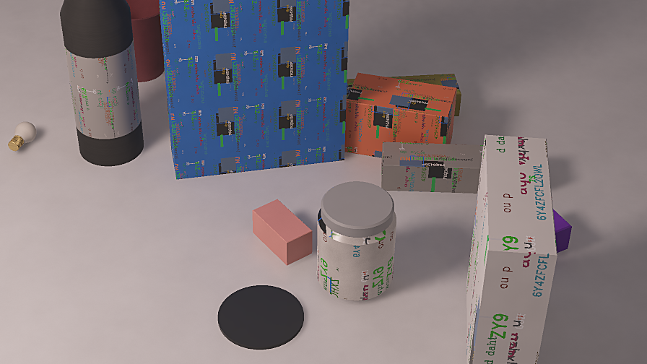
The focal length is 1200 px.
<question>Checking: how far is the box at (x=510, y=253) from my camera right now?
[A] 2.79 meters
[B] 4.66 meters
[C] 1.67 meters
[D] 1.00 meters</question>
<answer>D</answer>
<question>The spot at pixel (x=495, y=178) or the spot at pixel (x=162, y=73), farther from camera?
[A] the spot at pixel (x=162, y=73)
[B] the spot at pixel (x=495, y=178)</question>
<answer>A</answer>
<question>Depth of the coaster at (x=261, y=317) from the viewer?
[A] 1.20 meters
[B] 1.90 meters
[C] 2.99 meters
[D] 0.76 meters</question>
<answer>A</answer>
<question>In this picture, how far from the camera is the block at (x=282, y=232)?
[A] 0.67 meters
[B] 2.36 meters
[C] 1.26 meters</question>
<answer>C</answer>
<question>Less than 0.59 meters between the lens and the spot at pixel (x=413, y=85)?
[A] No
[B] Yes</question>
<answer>A</answer>
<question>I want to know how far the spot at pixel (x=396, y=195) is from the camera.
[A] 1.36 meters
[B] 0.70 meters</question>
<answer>A</answer>
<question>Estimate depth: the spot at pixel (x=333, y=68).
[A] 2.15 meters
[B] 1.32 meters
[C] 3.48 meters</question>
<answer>B</answer>
